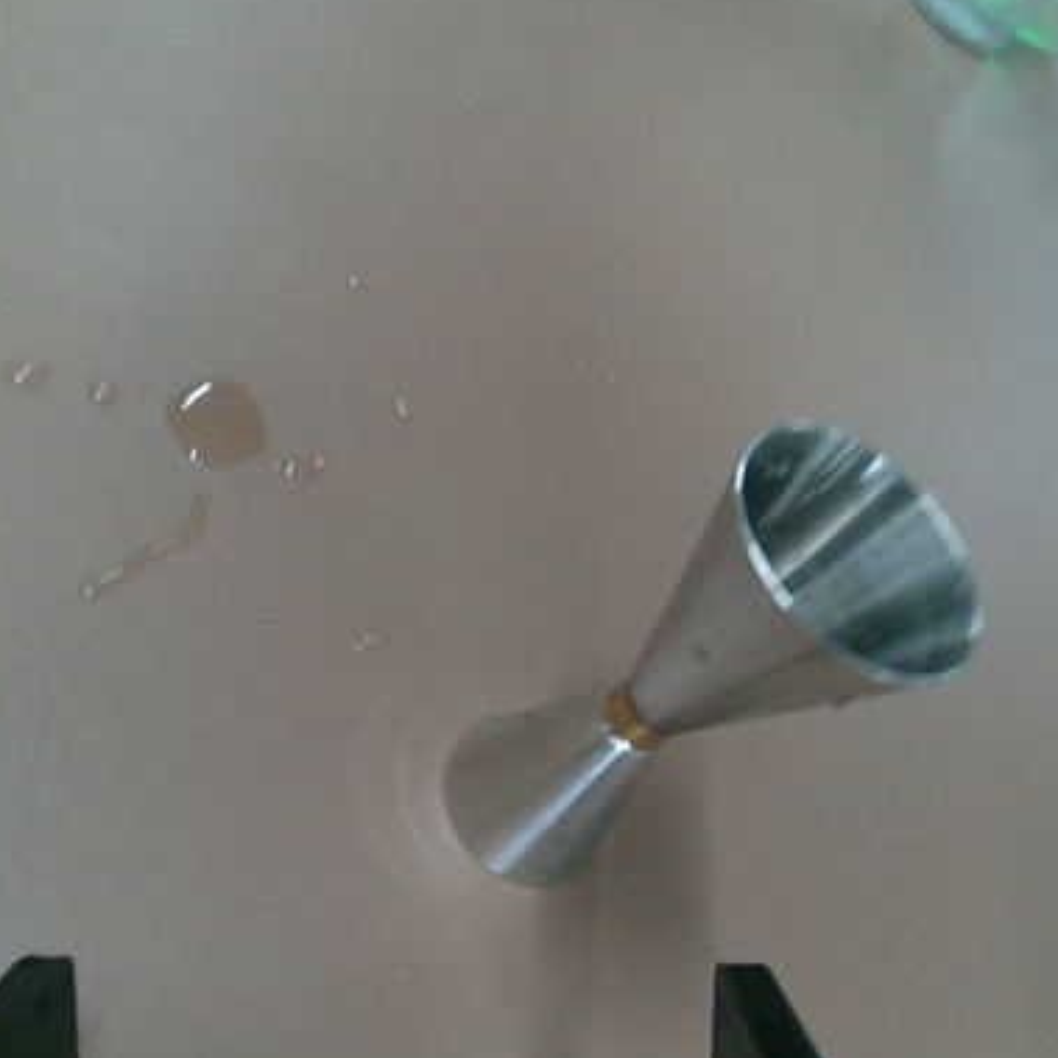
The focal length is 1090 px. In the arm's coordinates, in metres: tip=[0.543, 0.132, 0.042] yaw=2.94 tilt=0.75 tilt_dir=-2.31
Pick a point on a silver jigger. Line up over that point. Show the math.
Silver jigger: at (827, 590)
Where the gripper would land: (301, 1028)
Error right in the image ≈ 0.063 m
Error up in the image ≈ 0.062 m
Image right, in the arm's axes = (cos(yaw), sin(yaw)) = (cos(2.94), sin(2.94)) = (-0.980, 0.200)
Image up, in the arm's axes = (-sin(yaw), cos(yaw)) = (-0.200, -0.980)
Move = error right × image right + error up × image up = 0.063 × (-0.980, 0.200) + 0.062 × (-0.200, -0.980) = (-0.074, -0.048) m
New position = tip + move = (0.543, 0.132) + (-0.074, -0.048) = (0.469, 0.084) m
Length of the move = √((-0.074)² + (-0.048)²) = 0.088 m
Lined up already (within 0.02 m)? 0.088 ≥ 0.02, so no
